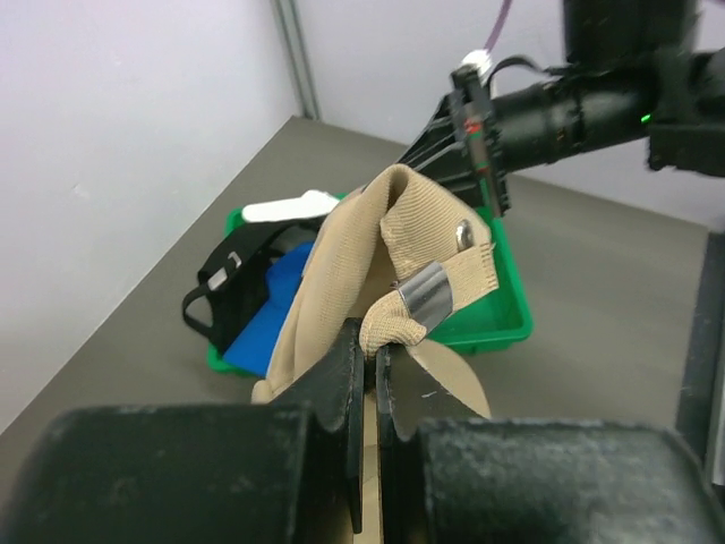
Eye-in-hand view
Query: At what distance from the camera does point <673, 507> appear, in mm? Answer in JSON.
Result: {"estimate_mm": 30}
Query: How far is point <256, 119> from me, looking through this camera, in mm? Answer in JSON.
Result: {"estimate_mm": 762}
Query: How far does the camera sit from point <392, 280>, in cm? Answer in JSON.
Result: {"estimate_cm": 13.9}
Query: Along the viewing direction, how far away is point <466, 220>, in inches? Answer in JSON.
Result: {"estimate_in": 5.5}
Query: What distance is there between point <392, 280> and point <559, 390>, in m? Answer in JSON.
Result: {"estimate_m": 0.444}
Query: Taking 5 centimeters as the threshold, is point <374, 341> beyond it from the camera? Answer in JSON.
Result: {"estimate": true}
